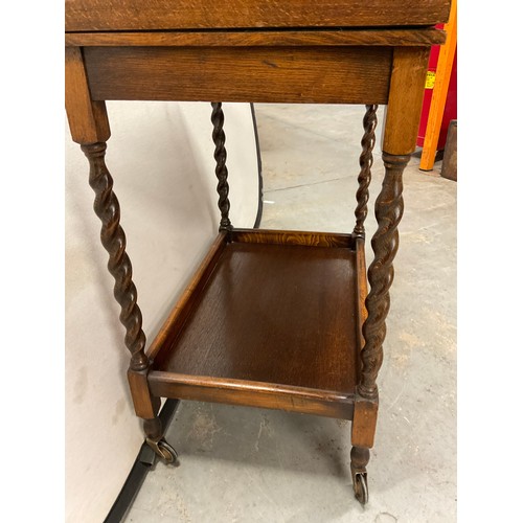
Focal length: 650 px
Input: I need the length of the turned leg foot at (360, 473).
Output: 9.6 centimetres
Input: I need the length of the vertical wooden post at (386, 245).
Output: 59.5 centimetres
Input: In this picture, how far from the camera is the turned leg foot at (360, 473)?
Output: 108.3 centimetres
Input: Of the twisted wooden leg at (126, 299) and the table apron, which lies nearer to the camera?
Output: The table apron
Input: 20 centimetres wide hole, the lower tray shelf pass or not
Output: No
Input: Say how far the twisted wooden leg at (126, 299) is from the turned leg foot at (360, 473).
Output: 48.4 centimetres
Input: nearer the camera? the vertical wooden post at (386, 245) or the lower tray shelf
Output: The vertical wooden post
Input: Could you tell me how long the table apron is in the real world?
Output: 37.4 centimetres
